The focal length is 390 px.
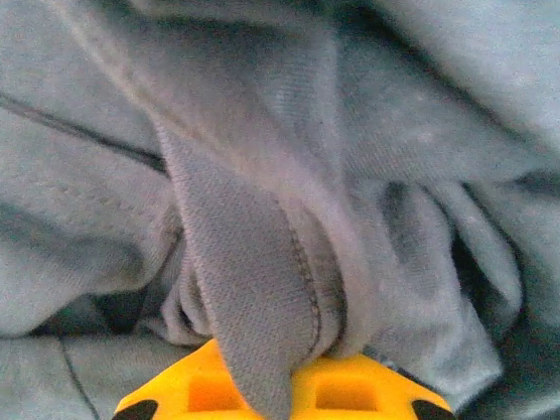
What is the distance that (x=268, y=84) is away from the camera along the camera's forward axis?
6.1 centimetres

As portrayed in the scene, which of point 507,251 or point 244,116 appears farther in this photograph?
point 507,251

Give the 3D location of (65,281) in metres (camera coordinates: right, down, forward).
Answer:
(-0.050, 0.017, 0.092)

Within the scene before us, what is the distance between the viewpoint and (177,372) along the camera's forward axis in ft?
0.234

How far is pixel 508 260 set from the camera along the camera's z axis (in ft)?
0.285

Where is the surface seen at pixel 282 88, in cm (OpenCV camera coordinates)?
(0.0, -1.9, 6.2)

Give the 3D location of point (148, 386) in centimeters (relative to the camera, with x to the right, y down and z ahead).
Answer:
(-2.2, 3.0, 6.7)

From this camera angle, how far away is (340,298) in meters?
0.067

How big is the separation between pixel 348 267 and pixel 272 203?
0.016 m

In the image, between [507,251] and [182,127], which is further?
[507,251]

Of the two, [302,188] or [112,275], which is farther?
[112,275]

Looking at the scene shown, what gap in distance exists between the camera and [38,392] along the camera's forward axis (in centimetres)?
10.1

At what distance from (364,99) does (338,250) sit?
0.087ft

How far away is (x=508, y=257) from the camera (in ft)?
0.285

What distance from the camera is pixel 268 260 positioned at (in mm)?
63

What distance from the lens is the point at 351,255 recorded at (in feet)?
0.206

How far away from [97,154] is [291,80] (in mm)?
50

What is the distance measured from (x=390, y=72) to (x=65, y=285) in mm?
85

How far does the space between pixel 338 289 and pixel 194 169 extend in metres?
0.031

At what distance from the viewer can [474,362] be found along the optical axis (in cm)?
9.5
